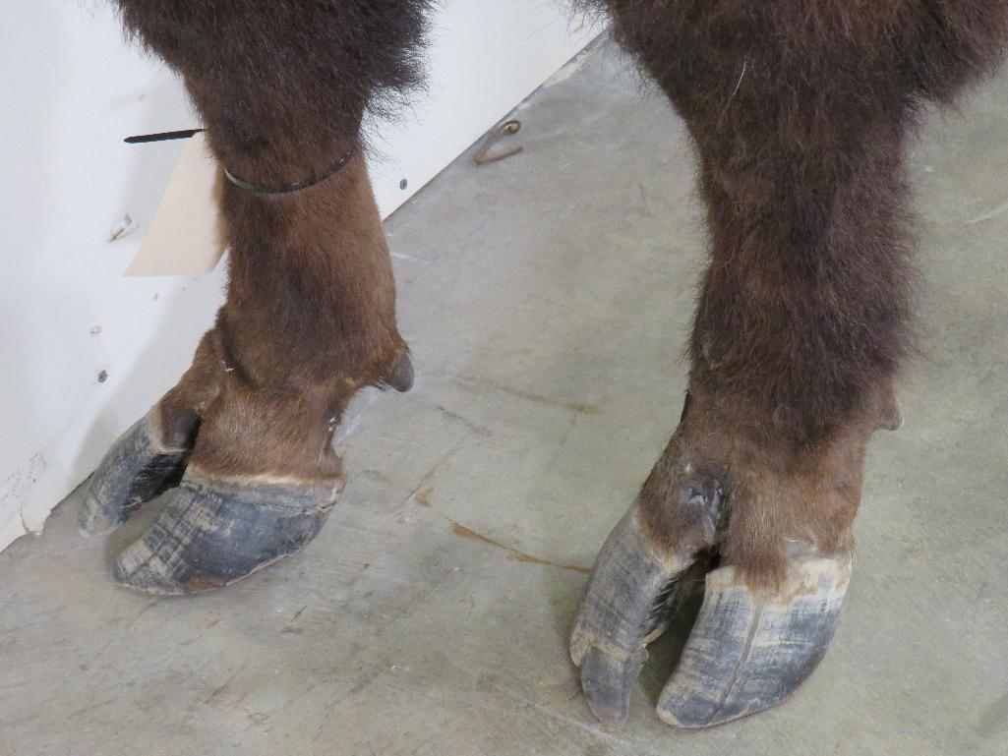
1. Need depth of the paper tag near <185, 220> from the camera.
92.2 centimetres
